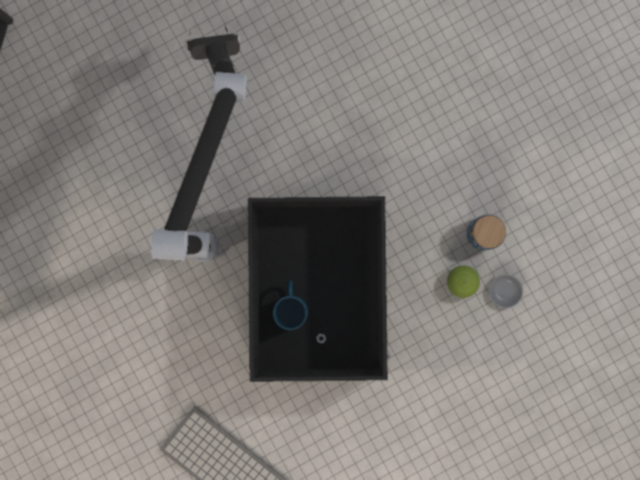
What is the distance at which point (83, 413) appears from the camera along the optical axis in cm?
270.2

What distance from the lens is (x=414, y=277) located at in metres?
2.71

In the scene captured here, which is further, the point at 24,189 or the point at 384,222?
the point at 24,189

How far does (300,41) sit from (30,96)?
656 mm

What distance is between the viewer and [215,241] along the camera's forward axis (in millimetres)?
2680

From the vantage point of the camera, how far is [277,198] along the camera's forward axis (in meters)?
2.49

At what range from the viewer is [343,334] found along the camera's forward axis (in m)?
2.70

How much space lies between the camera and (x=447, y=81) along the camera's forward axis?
8.923 ft

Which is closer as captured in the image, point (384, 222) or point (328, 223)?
point (384, 222)

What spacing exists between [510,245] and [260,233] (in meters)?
0.59

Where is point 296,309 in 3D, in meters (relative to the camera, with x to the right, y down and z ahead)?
(-0.055, 0.164, 2.699)

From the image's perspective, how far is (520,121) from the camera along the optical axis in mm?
2715

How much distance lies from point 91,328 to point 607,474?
1.26 metres

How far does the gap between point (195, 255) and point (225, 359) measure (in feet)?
1.02

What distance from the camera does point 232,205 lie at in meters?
2.71

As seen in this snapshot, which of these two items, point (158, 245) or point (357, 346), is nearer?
point (158, 245)

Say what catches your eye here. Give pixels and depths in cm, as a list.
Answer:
- bowl [506,291]: 269.9 cm
- jar [486,232]: 259.5 cm

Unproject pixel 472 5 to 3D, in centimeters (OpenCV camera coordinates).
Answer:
(36.3, -55.8, 272.5)
